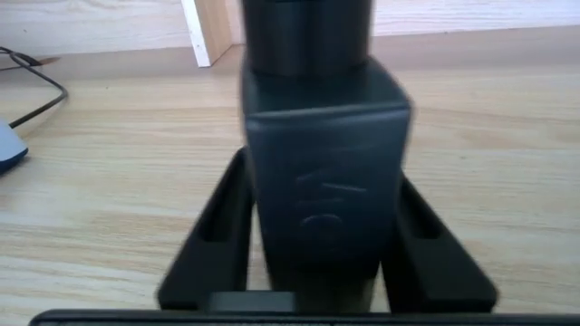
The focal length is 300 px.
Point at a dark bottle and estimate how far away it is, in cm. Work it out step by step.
Position in the image: (327, 105)
Opposite edges: (246, 135), (406, 135)
Span in the image = 406 − 246 = 160 px
True span ≈ 3.3 cm
Distance from the camera = focal length × true span / span in the image = 300 × 3.3 / 160 = 6.2 cm
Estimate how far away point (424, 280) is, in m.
0.067
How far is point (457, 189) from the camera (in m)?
0.179
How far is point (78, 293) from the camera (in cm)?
14.9
